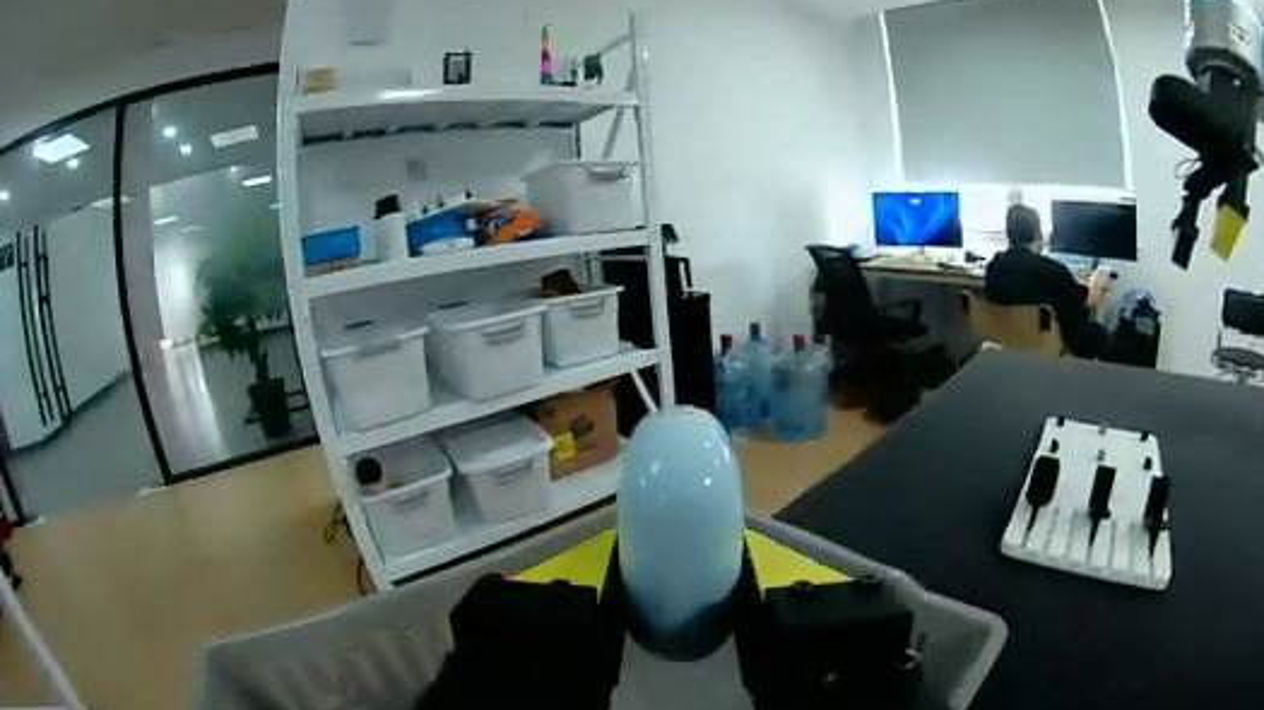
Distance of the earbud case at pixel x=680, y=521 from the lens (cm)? Depth: 9 cm.
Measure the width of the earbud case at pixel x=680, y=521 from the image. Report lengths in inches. Best guess: 1 in.
